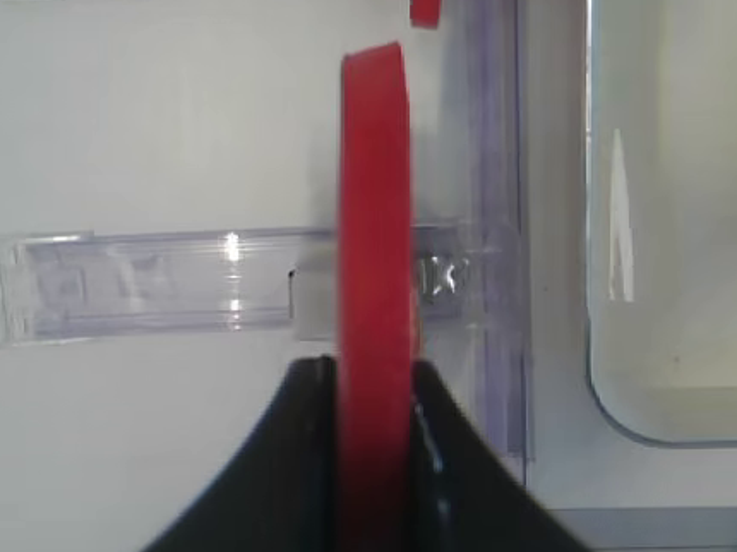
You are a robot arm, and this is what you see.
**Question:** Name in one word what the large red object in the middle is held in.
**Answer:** Gripper

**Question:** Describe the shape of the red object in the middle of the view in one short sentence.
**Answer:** It is long and narrow with a slightly slanted top end.

**Question:** When you look at this picture and think about how far things are from the camera, which would you say is nearer, pixel (437,419) or pixel (208,294)?
**Answer:** Pixel (437,419).

**Question:** What's the depth of the spot at pixel (372,256) in this frame?
**Answer:** 9.4cm.

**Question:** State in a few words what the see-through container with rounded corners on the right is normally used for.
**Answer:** Holding or storing things

**Question:** distance between pixel (101,131) and the spot at pixel (372,256)?
**Answer:** 20.8cm.

